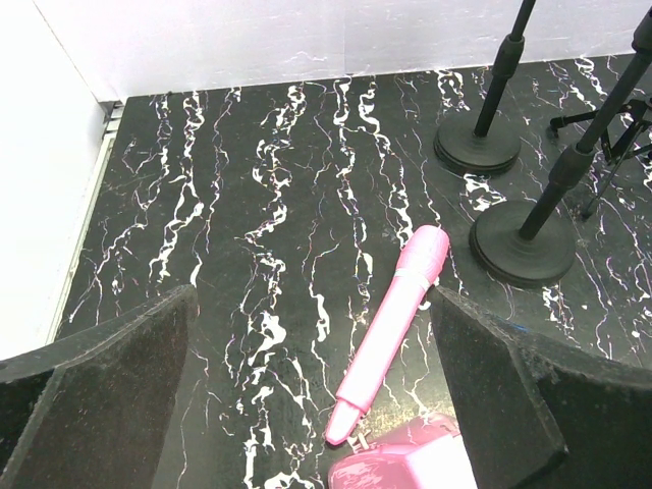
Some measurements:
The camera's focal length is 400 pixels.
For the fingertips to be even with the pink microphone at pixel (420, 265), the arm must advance 0.162 m.
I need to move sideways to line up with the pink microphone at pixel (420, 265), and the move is 0.103 m to the right.
